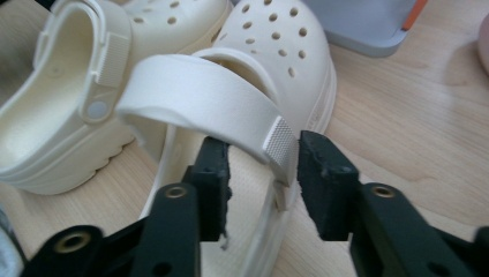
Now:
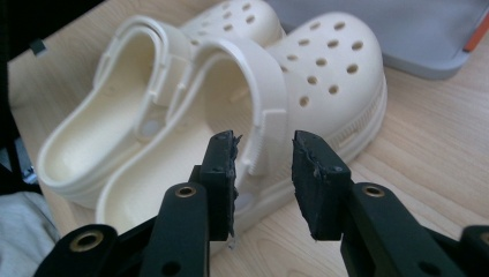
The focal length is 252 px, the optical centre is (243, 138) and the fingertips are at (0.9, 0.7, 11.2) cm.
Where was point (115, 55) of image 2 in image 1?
[54, 34]
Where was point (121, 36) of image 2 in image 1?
[58, 13]
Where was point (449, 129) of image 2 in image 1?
[386, 103]
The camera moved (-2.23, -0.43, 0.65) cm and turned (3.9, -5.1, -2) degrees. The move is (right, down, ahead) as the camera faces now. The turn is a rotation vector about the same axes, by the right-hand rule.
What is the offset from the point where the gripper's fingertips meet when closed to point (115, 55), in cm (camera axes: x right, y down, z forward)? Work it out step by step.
Match in image 1: (54, 34)
Lens distortion: small, but the parallax is too slight for a reliable depth
Depth ~ 21.2 cm
Right of the camera = (x - centre x) * depth / focal length = (115 - 243) * 21.2 / 252 = -10.8 cm
Down from the camera = (y - centre y) * depth / focal length = (55 - 138) * 21.2 / 252 = -7.0 cm
Offset = (right, down, depth) - fingertips = (-10.8, -7.0, 21.2) - (0.9, 0.7, 11.2) = (-11.7, -7.7, 10.0) cm
Between the fingers? no
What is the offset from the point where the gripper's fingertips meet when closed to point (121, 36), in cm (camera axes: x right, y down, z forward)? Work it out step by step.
Match in image 1: (58, 13)
Lens distortion: small
Without the rotation = (58, 13) rotated by (-3.9, 5.1, 2) degrees = (99, 35)
Disparity in x = 99 - 121 = -22 px
Pixels from centre = 99 - 243 = -144 px
Depth = (focal length * move right - pixels from centre * move ahead) / disparity = (252 * (-2.23) - (-144) * 0.65) / (-22) = (-561.96 - (-93.6)) / (-22) = -468.36 / (-22) = 21.3 cm
Right of the camera ~ -10.5 cm
Down from the camera ~ -8.7 cm
Offset = (right, down, depth) - fingertips = (-10.5, -8.7, 21.3) - (0.9, 0.7, 11.2) = (-11.4, -9.4, 10.1) cm
Between the fingers? no
